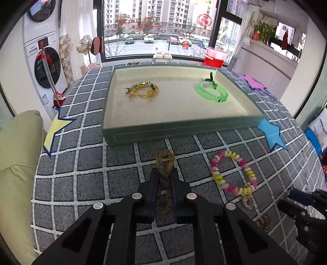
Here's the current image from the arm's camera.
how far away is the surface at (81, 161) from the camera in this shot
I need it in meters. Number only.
0.139
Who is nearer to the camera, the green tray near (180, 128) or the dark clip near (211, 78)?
green tray
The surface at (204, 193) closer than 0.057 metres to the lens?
no
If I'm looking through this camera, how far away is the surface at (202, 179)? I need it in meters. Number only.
0.141
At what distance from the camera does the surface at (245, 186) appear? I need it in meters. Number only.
0.136
